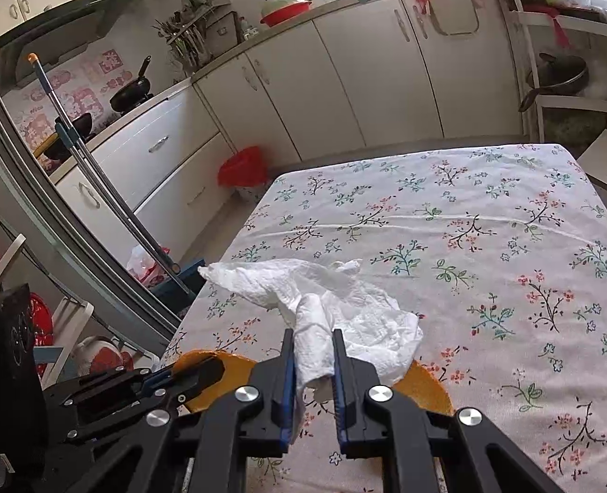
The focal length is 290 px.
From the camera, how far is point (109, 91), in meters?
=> Depth: 1.333 meters.
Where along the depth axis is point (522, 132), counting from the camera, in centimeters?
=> I'd say 87.6 centimeters.
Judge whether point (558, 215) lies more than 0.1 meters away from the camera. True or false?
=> True
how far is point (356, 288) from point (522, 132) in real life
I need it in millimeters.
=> roughly 1242 millimeters
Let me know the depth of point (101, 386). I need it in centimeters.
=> 13.9 centimeters or so.
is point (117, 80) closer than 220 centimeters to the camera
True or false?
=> True
